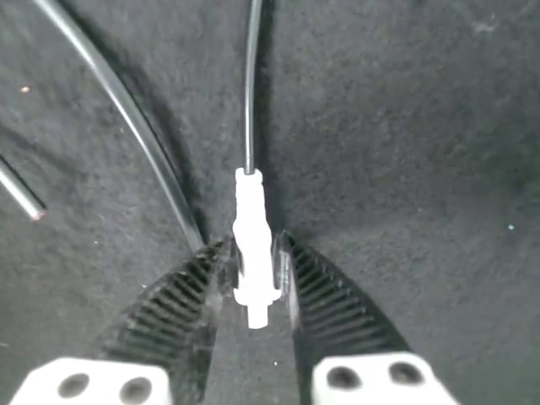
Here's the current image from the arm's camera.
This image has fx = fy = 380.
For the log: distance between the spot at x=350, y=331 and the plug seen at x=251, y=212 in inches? 1.7
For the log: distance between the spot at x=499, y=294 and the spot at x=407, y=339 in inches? 1.5
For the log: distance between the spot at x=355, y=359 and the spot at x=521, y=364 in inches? 4.7
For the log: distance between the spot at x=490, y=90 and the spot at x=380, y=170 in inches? 1.4
